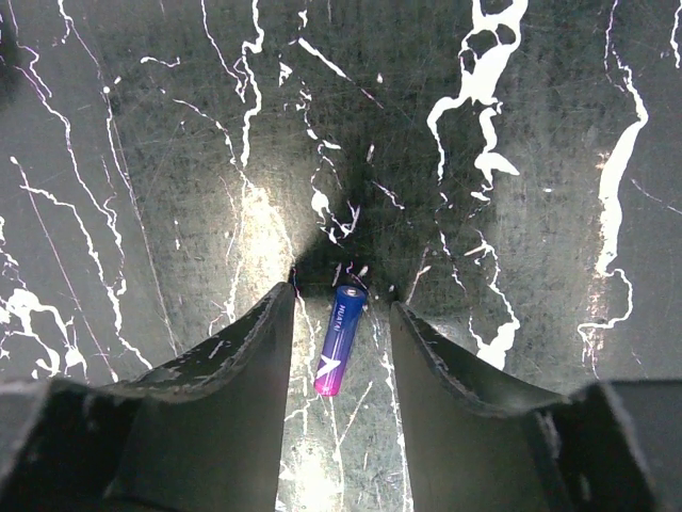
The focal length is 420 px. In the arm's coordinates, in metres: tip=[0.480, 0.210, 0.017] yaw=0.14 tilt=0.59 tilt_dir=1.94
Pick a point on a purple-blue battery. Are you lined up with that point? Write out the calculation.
Purple-blue battery: at (348, 301)
Spot straight below the gripper: (340, 314)
Gap right in the image ≈ 0.004 m
Gap up in the image ≈ 0.008 m
Image right, in the arm's axes = (cos(yaw), sin(yaw)) = (cos(0.14), sin(0.14)) = (0.990, 0.140)
Image up, in the arm's axes = (-sin(yaw), cos(yaw)) = (-0.140, 0.990)
Move = gap right · image right + gap up · image up = 0.004 · (0.990, 0.140) + 0.008 · (-0.140, 0.990) = (0.003, 0.008) m
Target = tip + move = (0.480, 0.210) + (0.003, 0.008) = (0.483, 0.218) m
Length of the move = √(0.003² + 0.008²) = 0.009 m
Lined up (within 0.02 m)? 0.009 < 0.02, so yes
